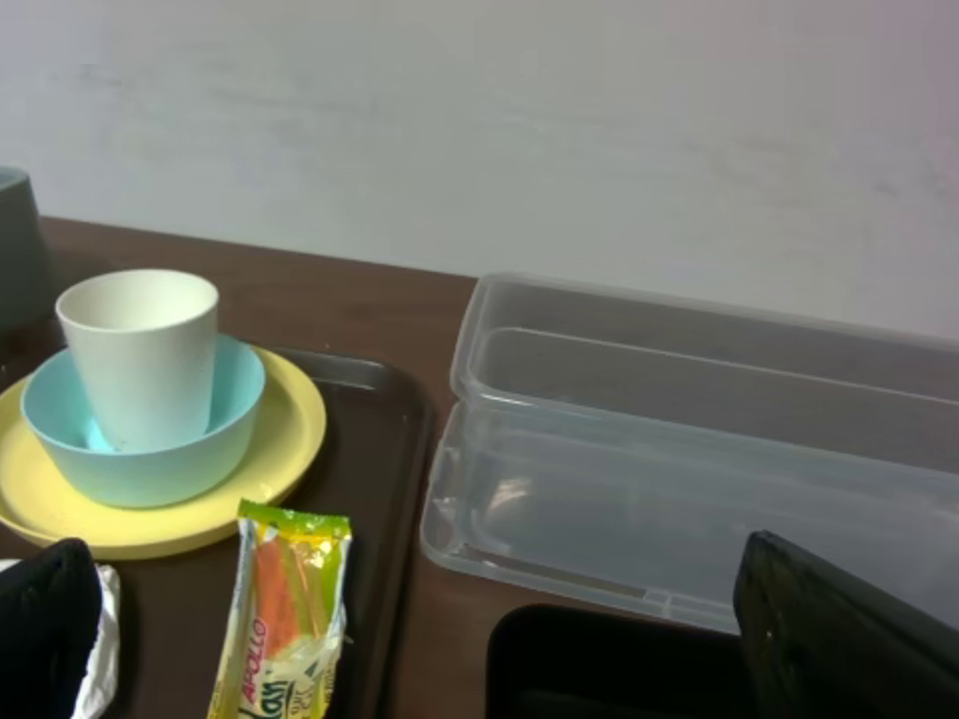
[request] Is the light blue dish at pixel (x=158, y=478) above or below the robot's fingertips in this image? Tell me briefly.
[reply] In the image, the light blue dish at pixel (x=158, y=478) is above the robot's fingertips.
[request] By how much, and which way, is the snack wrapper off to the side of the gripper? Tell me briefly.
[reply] About 1.9 inches left.
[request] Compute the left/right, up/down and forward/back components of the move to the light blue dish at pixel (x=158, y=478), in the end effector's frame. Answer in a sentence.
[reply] It's 4.5 inches left, 4.1 inches down and 7.0 inches forward in the gripper's frame.
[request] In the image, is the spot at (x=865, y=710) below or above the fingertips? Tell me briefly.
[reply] The spot at (x=865, y=710) appears below the fingertips in the image.
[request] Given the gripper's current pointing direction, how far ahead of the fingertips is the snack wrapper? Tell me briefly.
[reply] 4.7 inches or so.
